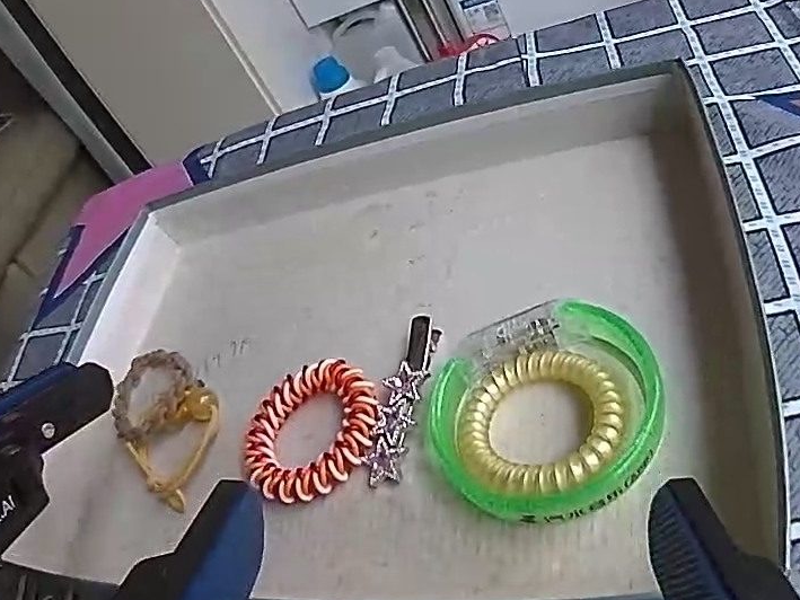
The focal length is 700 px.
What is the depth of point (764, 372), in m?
0.171
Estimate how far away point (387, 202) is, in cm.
32.3
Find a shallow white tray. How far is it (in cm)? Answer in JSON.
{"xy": [594, 194], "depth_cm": 27.8}
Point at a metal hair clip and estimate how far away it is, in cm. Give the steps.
Pixel: (400, 403)
Endpoints: (377, 485), (423, 315)
Apparent size = sqrt((423 - 377)**2 + (485 - 315)**2) = 176 px
Physical size ~ 6.4 cm
Depth = focal length * physical size / apparent size = 700 * 6.4 / 176 = 25.5 cm
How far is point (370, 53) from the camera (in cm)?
119.5
